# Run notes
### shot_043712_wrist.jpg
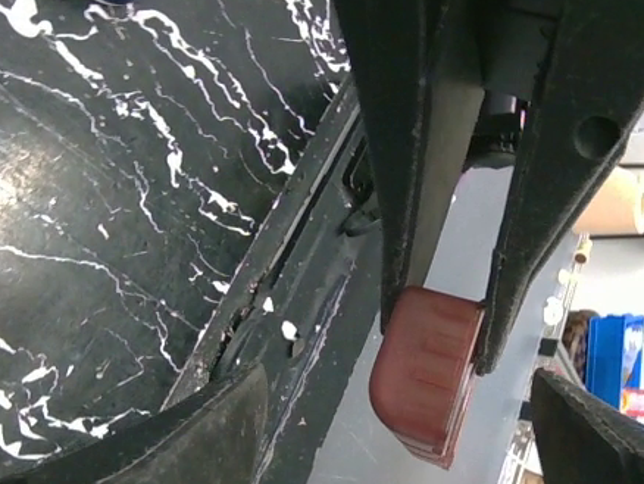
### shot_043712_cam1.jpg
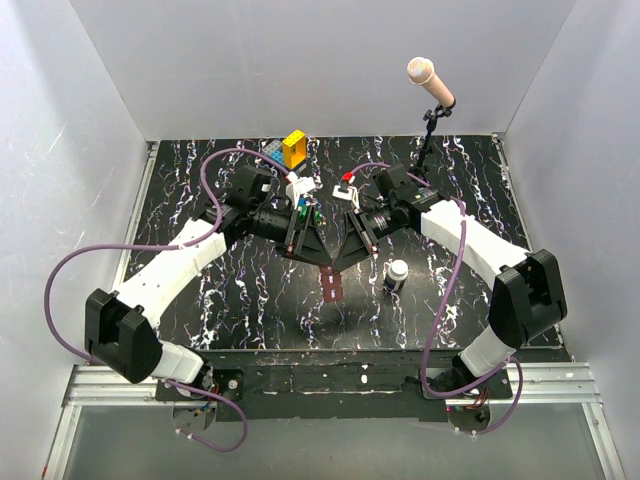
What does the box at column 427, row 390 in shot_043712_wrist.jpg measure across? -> 25 millimeters
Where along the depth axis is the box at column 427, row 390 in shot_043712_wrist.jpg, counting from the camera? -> 139 millimeters
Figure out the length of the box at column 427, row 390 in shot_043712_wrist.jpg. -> 39 millimeters
